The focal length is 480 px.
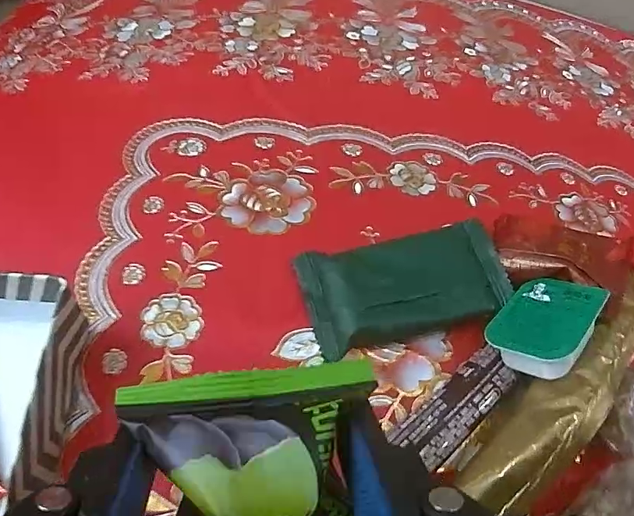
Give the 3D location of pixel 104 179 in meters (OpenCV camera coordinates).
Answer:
(-0.118, -0.046, 0.249)

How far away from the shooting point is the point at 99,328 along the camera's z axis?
0.639 ft

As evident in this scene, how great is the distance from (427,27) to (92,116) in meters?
0.30

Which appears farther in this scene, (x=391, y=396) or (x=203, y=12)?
(x=203, y=12)

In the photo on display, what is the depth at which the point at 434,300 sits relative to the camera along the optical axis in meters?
0.21

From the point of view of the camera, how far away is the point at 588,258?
0.21 meters

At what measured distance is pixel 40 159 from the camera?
0.26m

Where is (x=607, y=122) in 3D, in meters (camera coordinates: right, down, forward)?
(0.253, -0.116, 0.345)

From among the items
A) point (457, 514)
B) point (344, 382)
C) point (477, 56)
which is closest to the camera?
point (457, 514)

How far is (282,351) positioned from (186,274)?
59 millimetres

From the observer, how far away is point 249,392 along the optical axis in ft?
0.33

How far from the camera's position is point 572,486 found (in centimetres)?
17.4

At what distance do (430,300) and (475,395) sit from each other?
0.05 metres

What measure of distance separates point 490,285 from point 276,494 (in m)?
0.15

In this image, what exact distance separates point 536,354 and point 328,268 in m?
0.10

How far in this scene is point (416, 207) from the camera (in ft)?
0.84

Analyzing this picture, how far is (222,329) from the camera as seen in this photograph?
20.2 cm

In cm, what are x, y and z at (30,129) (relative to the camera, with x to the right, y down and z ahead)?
(-18.9, -9.0, 27.2)

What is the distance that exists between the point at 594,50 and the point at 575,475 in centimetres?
46.1

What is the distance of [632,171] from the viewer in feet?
1.02

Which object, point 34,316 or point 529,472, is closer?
point 529,472

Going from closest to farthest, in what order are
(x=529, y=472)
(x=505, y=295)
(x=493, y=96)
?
1. (x=529, y=472)
2. (x=505, y=295)
3. (x=493, y=96)

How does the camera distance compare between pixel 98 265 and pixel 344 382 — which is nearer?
pixel 344 382
